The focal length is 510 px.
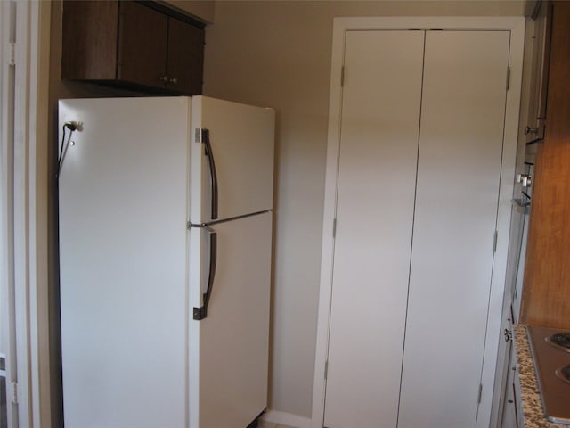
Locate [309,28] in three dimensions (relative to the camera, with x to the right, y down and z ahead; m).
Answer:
(0.13, -0.96, 2.67)

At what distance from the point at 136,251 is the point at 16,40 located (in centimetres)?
100

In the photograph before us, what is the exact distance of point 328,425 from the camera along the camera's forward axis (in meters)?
2.83

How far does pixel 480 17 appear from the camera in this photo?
7.96 ft

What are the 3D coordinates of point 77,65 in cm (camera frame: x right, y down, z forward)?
(-88, -63, 217)

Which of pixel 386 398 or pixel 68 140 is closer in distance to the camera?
pixel 68 140

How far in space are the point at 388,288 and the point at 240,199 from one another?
94cm

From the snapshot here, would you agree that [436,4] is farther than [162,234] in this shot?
Yes

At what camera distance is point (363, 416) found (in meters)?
2.77

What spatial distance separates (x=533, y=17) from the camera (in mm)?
2305

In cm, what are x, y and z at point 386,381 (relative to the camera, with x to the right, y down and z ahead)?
(54, 89, 271)

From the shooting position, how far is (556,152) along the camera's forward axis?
1.70 m

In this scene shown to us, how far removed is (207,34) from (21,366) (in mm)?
1914

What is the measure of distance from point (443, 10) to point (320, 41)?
620mm

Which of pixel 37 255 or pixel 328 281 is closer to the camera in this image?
pixel 37 255

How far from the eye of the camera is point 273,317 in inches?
113

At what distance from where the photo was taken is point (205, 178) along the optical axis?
2016 mm

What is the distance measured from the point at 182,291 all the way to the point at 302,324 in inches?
37.7

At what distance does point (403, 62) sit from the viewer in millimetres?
2557

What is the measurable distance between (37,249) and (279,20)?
164 cm

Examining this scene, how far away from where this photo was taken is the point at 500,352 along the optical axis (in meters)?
2.39
